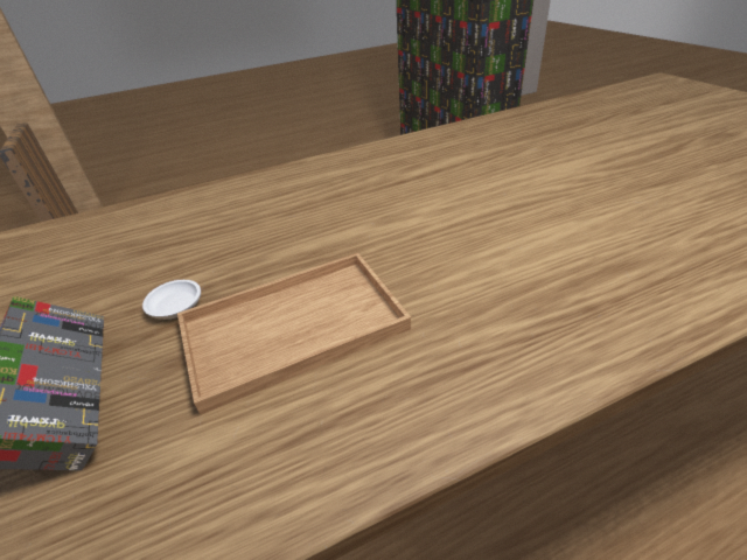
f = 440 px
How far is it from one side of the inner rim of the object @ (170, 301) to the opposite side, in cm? 6.0
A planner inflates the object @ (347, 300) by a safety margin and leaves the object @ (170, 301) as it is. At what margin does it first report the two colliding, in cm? 0.6
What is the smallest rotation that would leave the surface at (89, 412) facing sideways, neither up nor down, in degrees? 47
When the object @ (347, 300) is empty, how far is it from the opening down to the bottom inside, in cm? 1.4
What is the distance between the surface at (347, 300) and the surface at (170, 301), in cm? 22.2
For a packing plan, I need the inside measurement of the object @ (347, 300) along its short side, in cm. 13.0
